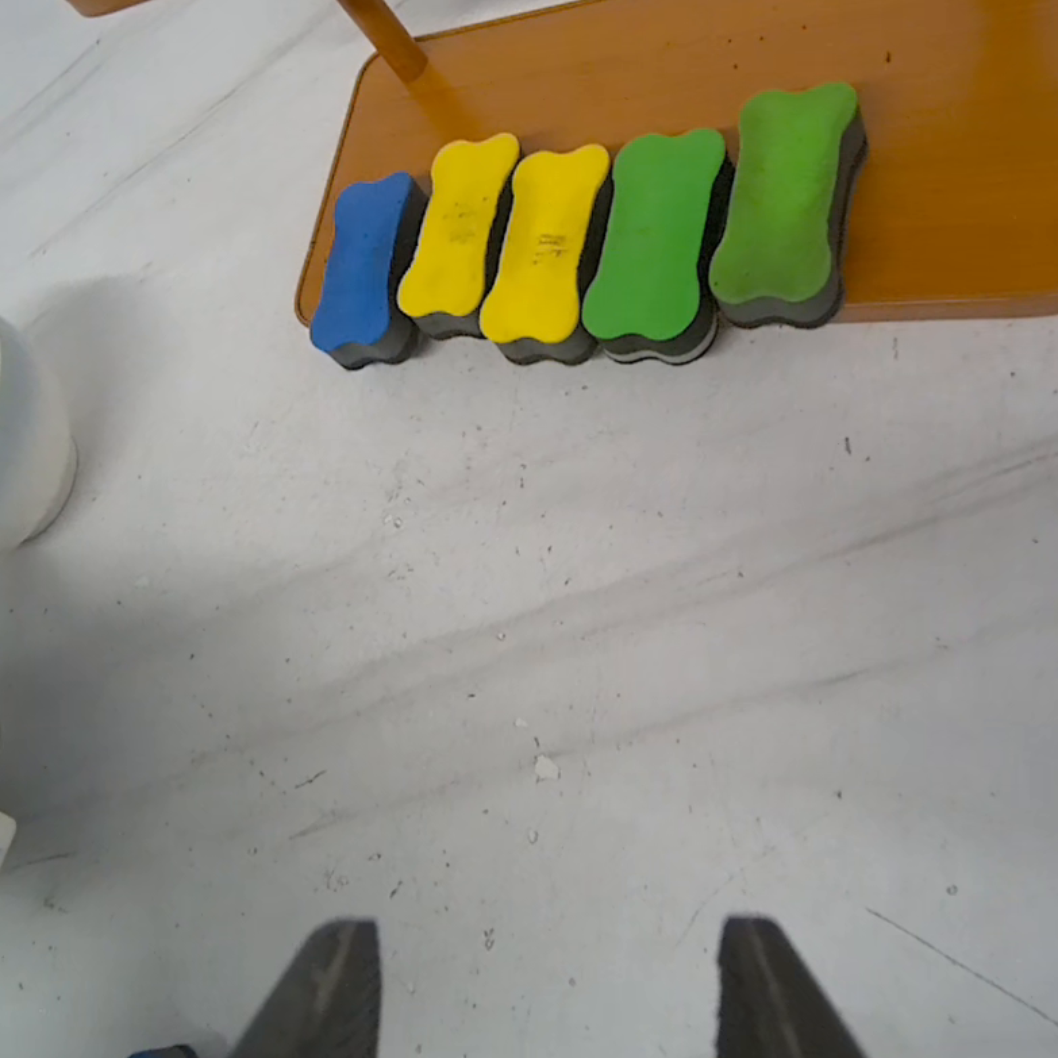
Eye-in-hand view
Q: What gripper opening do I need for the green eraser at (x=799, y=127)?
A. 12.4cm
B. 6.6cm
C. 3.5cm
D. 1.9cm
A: C.
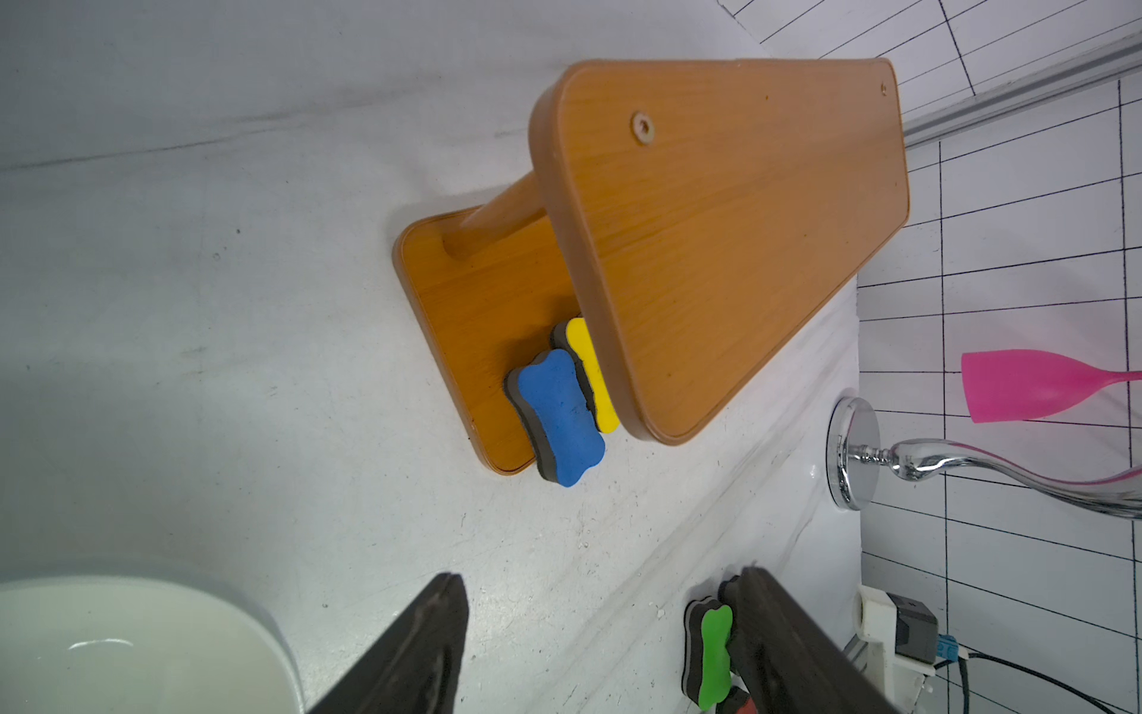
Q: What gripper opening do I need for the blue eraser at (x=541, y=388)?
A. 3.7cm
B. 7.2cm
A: A.
